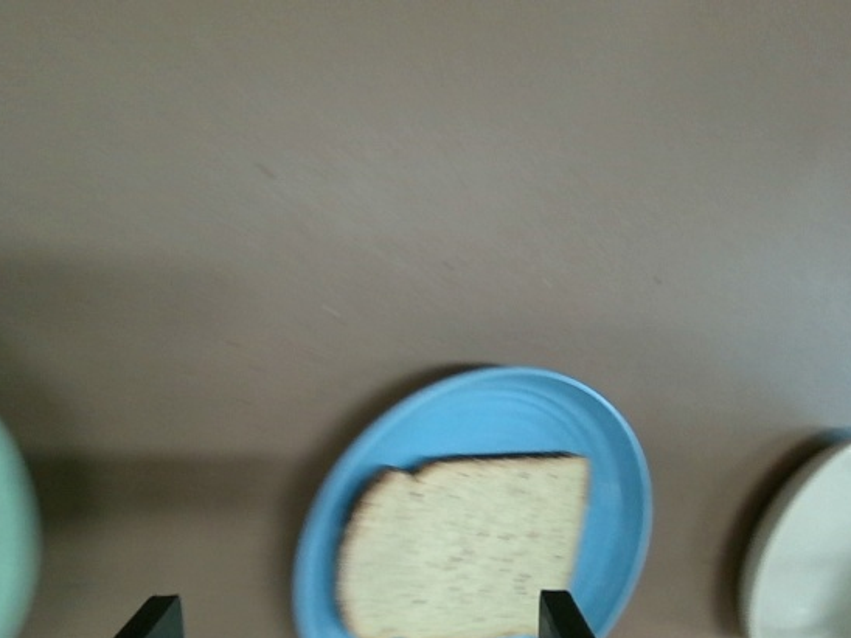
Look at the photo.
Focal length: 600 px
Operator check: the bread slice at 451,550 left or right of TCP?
right
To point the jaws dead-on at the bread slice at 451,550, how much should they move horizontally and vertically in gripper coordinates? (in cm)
The gripper should go 3.5 centimetres right and 3.8 centimetres down.
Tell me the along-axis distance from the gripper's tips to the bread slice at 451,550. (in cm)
14.0 centimetres ahead.
